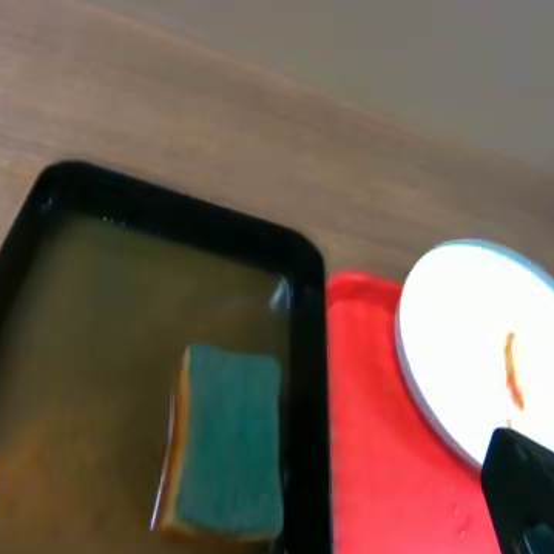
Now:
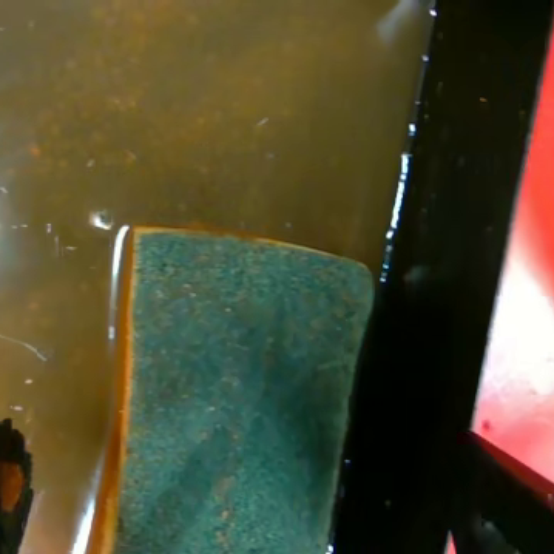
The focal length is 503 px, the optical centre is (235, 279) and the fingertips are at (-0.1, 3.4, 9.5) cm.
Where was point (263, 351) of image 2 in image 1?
[240, 387]
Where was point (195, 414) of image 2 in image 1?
[218, 413]
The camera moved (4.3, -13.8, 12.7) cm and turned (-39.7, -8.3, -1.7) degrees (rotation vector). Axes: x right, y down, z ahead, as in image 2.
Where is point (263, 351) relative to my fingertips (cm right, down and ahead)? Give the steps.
Same point in image 1: (240, 387)
Lens distortion: small
With the camera's turn undone = (240, 387) rotated by (39.7, 8.3, 1.7) degrees = (323, 16)
Disparity in y = 16 - 351 = -335 px
Pixels from centre = 16 - 279 = -263 px
Depth = (focal length * move down - pixels from centre * move ahead) / disparity = (503 * (-13.8) - (-263) * 12.7) / (-335) = (-6941.4 - (-3340.1)) / (-335) = -3601.3 / (-335) = 10.8 cm
Right of the camera = (x - centre x) * depth / focal length = (263 - 235) * 10.8 / 503 = 0.6 cm
Down from the camera = (y - centre y) * depth / focal length = (351 - 279) * 10.8 / 503 = 1.5 cm
Offset = (right, down, depth) - fingertips = (0.6, 1.5, 10.8) - (-0.1, 3.4, 9.5) = (0.7, -1.9, 1.3) cm
Would the fingertips close on that exact spot? no
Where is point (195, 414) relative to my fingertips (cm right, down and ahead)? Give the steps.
Same point in image 1: (218, 413)
Lens distortion: small
With the camera's turn undone = (218, 413) rotated by (39.7, 8.3, 1.7) degrees = (297, 46)
Disparity in y = 46 - 414 = -368 px
Pixels from centre = 46 - 279 = -233 px
Depth = (focal length * move down - pixels from centre * move ahead) / disparity = (503 * (-13.8) - (-233) * 12.7) / (-368) = (-6941.4 - (-2959.1)) / (-368) = -3982.3 / (-368) = 10.8 cm
Right of the camera = (x - centre x) * depth / focal length = (195 - 235) * 10.8 / 503 = -0.9 cm
Down from the camera = (y - centre y) * depth / focal length = (414 - 279) * 10.8 / 503 = 2.9 cm
Offset = (right, down, depth) - fingertips = (-0.9, 2.9, 10.8) - (-0.1, 3.4, 9.5) = (-0.8, -0.5, 1.3) cm
Would the fingertips close on that exact spot? maybe
